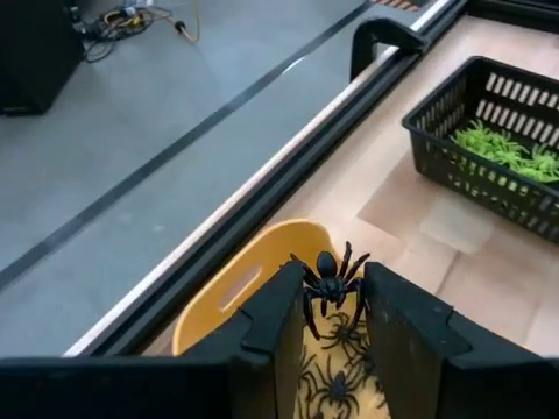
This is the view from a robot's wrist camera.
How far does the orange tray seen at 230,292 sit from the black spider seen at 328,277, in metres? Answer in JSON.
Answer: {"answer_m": 0.104}
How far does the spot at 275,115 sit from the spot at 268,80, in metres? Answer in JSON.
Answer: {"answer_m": 0.281}
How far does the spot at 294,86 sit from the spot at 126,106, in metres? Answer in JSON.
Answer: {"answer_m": 0.841}
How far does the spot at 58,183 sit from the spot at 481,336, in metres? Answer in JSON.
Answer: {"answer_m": 1.843}
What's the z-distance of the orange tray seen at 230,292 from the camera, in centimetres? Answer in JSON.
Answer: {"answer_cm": 20.5}
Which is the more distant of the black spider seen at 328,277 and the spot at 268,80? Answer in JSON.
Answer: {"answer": "spot at 268,80"}
